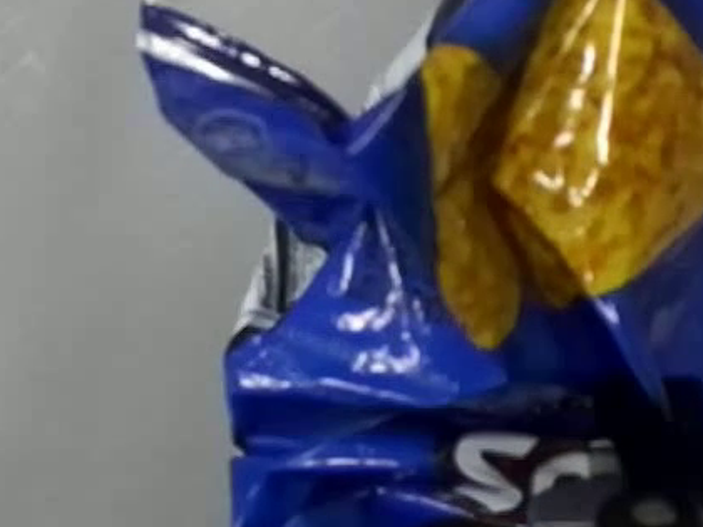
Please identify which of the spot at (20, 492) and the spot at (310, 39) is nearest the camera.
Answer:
the spot at (310, 39)
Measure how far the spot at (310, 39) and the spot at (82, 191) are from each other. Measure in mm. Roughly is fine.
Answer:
60 millimeters
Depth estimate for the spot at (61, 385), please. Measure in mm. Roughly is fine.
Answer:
283 millimeters
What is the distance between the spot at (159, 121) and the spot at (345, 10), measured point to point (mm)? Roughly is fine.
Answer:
46 millimeters
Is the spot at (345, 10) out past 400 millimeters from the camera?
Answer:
no
